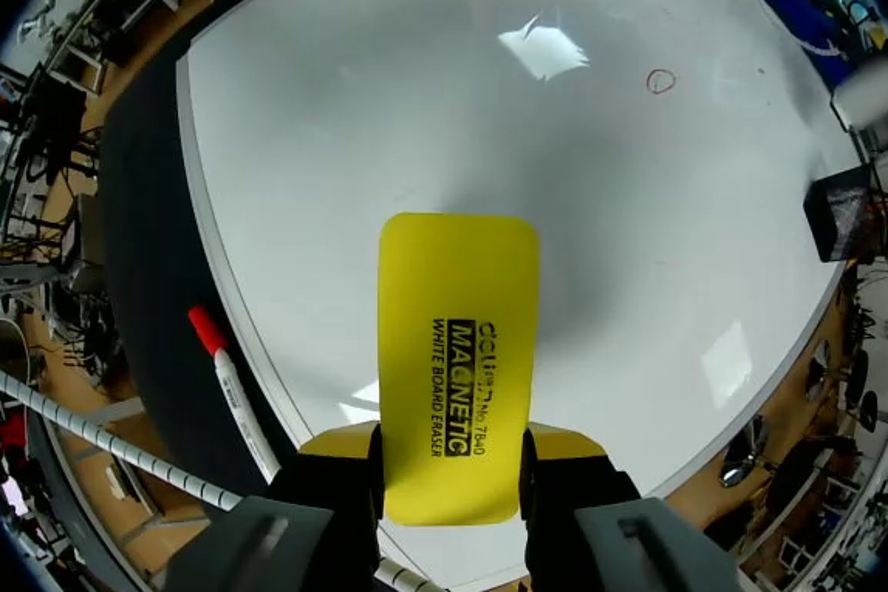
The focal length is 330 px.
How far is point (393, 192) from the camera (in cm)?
17.9
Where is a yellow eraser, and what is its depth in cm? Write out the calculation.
Location: (460, 278)
Endpoints: (379, 369), (531, 369)
Span in the image = 531 - 379 = 152 px
Real span ~ 4.3 cm
Distance = focal length * real span / span in the image = 330 * 4.3 / 152 = 9.3 cm
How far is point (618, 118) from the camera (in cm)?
17.7
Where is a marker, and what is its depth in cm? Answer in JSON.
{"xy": [208, 333], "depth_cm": 17.6}
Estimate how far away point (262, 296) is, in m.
0.178
